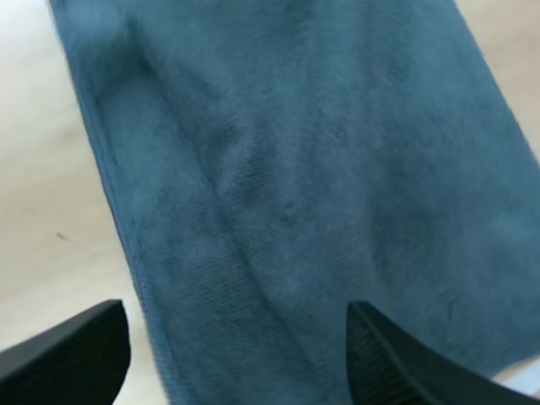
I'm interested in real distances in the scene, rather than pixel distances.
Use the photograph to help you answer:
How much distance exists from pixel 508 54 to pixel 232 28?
157mm

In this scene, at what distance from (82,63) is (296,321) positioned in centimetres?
14.8

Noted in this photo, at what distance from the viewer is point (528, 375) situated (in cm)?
19.9

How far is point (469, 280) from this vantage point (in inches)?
7.08

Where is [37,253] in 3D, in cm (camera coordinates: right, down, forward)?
(-10.0, 2.2, 17.5)

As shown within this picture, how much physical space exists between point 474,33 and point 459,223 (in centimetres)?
11.5

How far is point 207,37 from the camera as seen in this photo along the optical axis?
18.6 cm

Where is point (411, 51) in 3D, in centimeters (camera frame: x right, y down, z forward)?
(7.1, -7.6, 19.8)

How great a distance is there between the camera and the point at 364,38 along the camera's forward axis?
0.20 meters

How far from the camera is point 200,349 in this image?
0.551ft

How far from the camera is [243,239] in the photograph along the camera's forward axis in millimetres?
174

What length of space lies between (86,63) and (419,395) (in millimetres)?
184

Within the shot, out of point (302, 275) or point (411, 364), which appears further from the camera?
point (302, 275)

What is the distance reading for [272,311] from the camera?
6.77 inches

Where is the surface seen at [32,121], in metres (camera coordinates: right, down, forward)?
(-0.105, -0.036, 0.182)

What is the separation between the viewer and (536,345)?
0.580 ft

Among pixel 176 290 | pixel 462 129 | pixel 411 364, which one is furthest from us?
pixel 462 129

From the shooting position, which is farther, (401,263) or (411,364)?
(401,263)

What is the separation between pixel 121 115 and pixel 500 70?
203mm

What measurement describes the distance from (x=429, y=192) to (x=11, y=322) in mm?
192

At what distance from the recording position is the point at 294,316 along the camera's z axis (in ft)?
0.56

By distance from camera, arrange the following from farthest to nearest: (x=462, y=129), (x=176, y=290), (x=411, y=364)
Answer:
(x=462, y=129) > (x=176, y=290) > (x=411, y=364)
